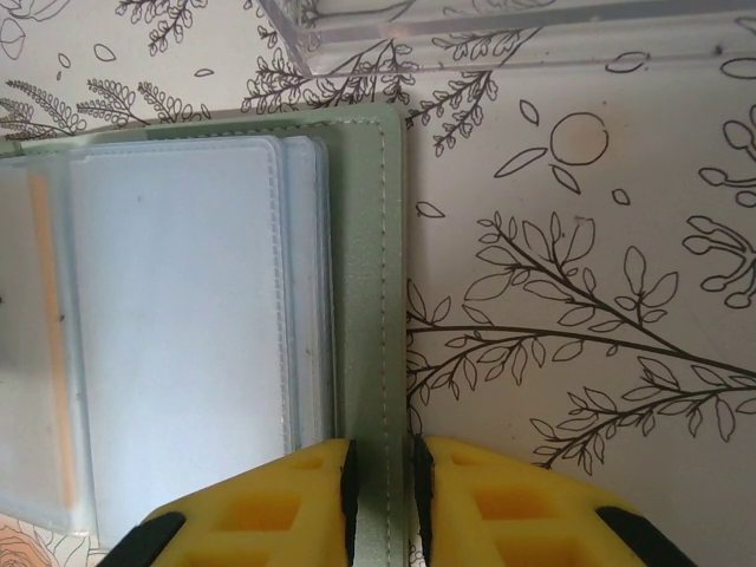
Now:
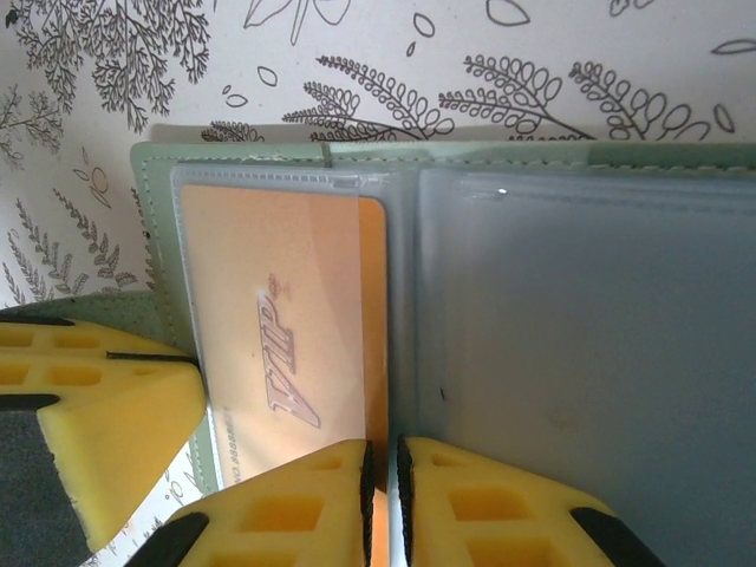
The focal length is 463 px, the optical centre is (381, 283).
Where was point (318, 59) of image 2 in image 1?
[6, 82]
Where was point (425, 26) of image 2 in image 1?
[65, 61]
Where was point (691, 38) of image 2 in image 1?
[185, 68]
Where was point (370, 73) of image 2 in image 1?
[38, 91]
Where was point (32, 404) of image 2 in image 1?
out of view
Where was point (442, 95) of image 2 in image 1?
[78, 104]
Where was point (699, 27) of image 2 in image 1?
[187, 62]
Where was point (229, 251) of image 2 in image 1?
out of view
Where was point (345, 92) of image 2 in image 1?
[24, 105]
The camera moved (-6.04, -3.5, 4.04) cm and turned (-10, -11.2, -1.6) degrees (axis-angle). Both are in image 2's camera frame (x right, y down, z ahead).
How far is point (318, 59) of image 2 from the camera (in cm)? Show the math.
In image 1: (6, 82)
Lens distortion: small
With the camera's turn undone = (6, 82) rotated by (10, 11.2, 1.6) degrees = (118, 2)
Parallax in x = 118 - 318 = -200 px
Pixels from centre = 118 - 381 = -263 px
Depth = (focal length * move right - pixels from centre * move ahead) / parallax = (463 * (-6.04) - (-263) * 4.04) / (-200) = (-2796.52 - (-1062.52)) / (-200) = -1734 / (-200) = 8.7 cm
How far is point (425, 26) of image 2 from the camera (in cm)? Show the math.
In image 1: (65, 61)
Lens distortion: small
With the camera's turn undone = (65, 61) rotated by (10, 11.2, 1.6) degrees = (167, -25)
Parallax in x = 167 - 425 = -258 px
Pixels from centre = 167 - 381 = -214 px
Depth = (focal length * move right - pixels from centre * move ahead) / parallax = (463 * (-6.04) - (-214) * 4.04) / (-258) = (-2796.52 - (-864.56)) / (-258) = -1931.96 / (-258) = 7.5 cm
